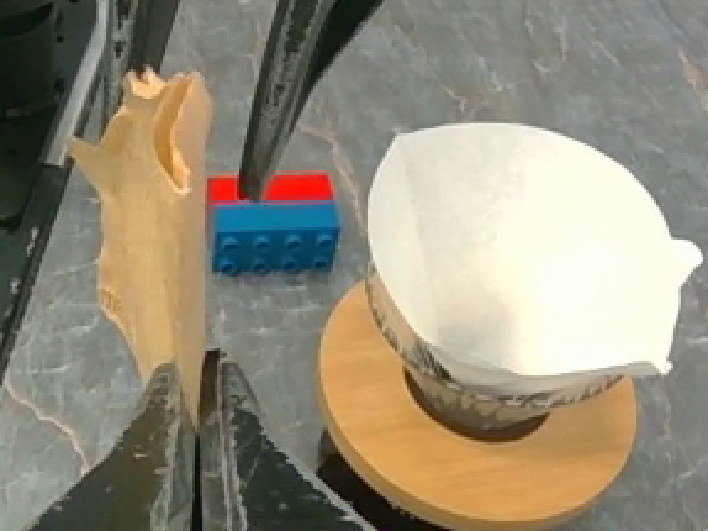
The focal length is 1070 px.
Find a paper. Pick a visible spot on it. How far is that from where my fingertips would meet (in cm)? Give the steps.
Where the fingertips would meet: at (200, 383), depth ≈ 15.0 cm
Paper: at (534, 265), depth ≈ 35.2 cm
Ahead = object depth − fingertip depth = 35.2 − 15.0 = 20.2 cm
Right of the fingertips ≈ 10.8 cm
Down from the fingertips ≈ -1.6 cm
Straight-line distance = √(ahead² + right² + down²) = √(20.2² + 10.8² + (-1.6)²) = 23.0 cm
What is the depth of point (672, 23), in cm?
71.9
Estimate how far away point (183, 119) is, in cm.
13.4
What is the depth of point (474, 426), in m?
0.382
